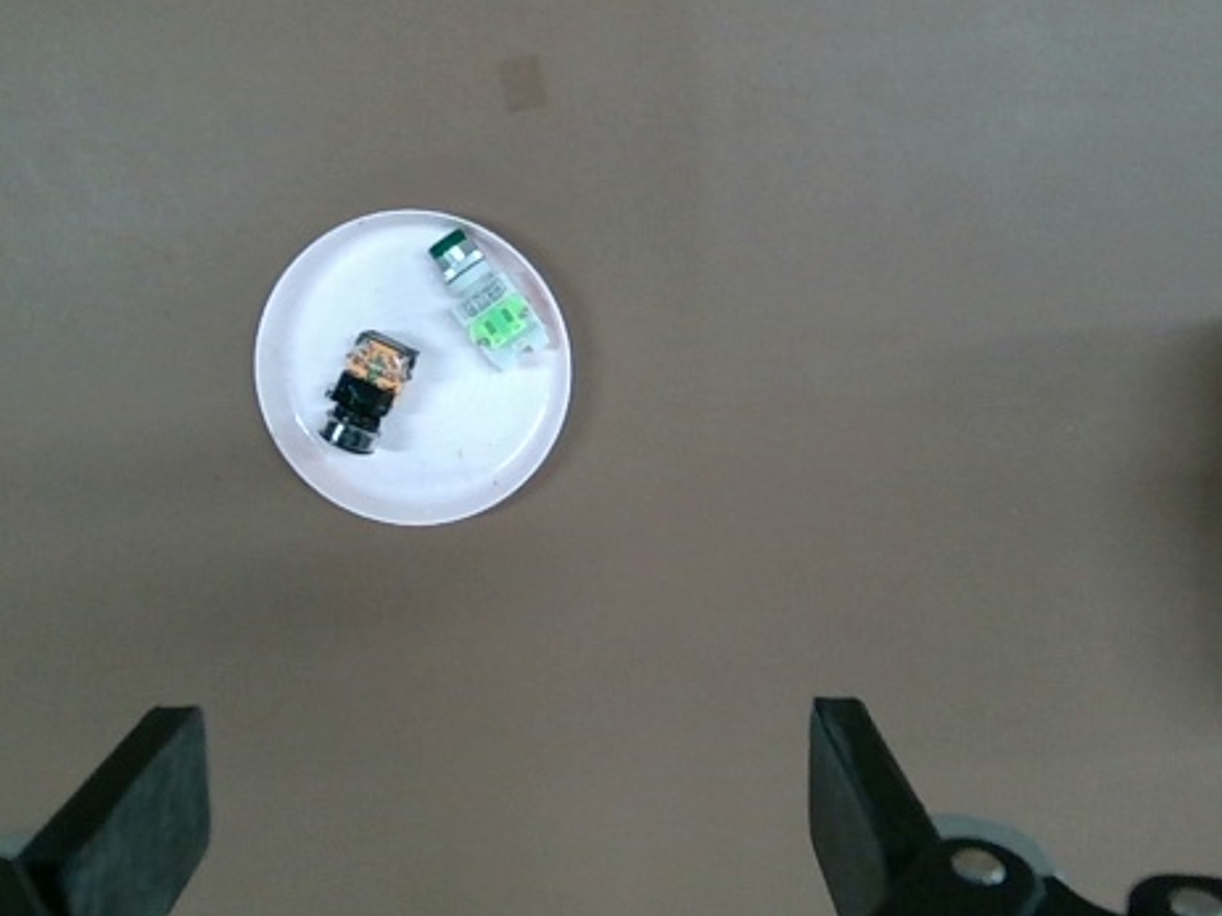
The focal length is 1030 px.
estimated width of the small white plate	18.6cm
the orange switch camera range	58.5cm
